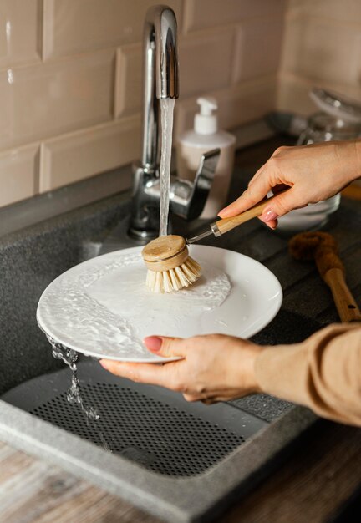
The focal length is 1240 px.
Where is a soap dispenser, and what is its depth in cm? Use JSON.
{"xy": [202, 145], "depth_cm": 162.7}
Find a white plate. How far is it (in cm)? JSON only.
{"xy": [139, 312], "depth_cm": 132.1}
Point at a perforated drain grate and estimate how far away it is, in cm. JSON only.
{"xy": [144, 429], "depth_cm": 141.5}
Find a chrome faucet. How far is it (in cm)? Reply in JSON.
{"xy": [150, 149], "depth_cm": 155.1}
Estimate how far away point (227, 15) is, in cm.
181.6
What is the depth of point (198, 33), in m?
1.77
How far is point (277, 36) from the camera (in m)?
1.97
